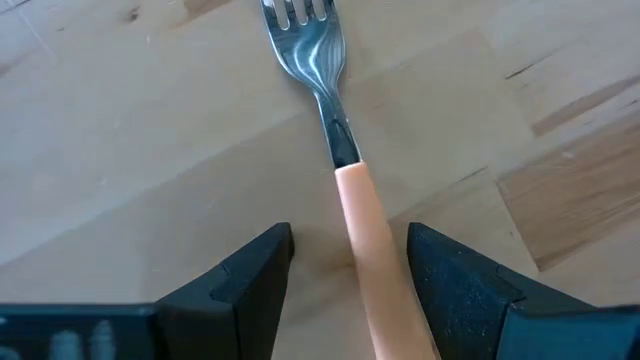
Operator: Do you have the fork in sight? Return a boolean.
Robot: true
